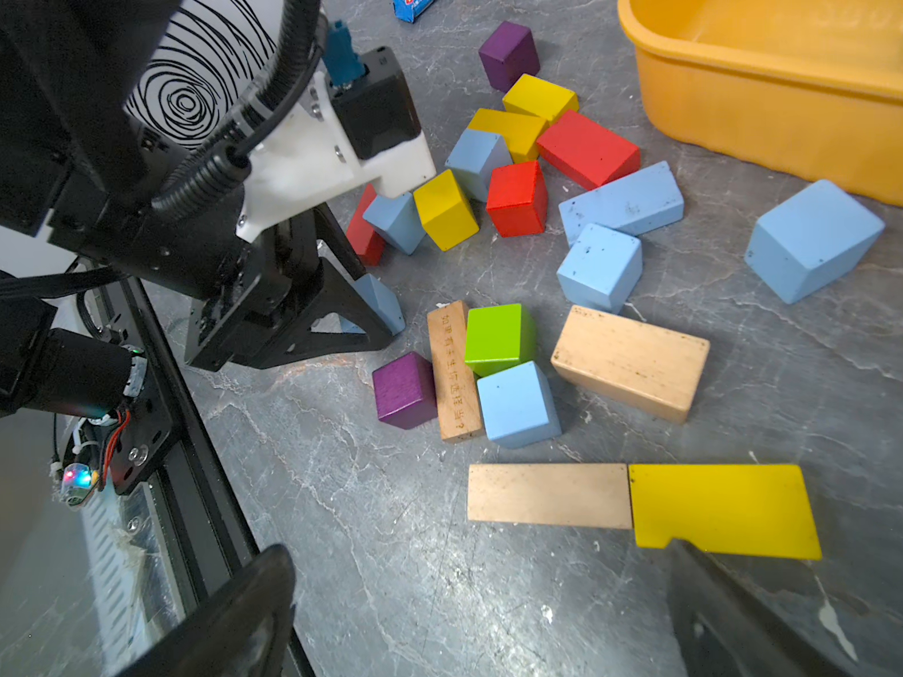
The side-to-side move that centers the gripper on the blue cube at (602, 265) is 0.058 metres right.
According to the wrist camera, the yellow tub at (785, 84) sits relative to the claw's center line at 0.105 metres up.
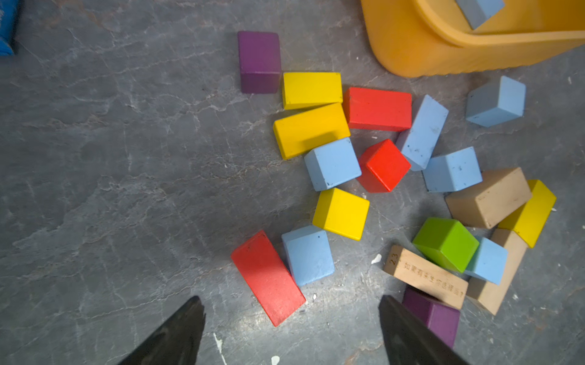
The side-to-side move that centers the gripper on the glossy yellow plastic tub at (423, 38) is 0.093 metres right.
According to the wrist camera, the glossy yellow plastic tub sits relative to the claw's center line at 0.109 metres up.
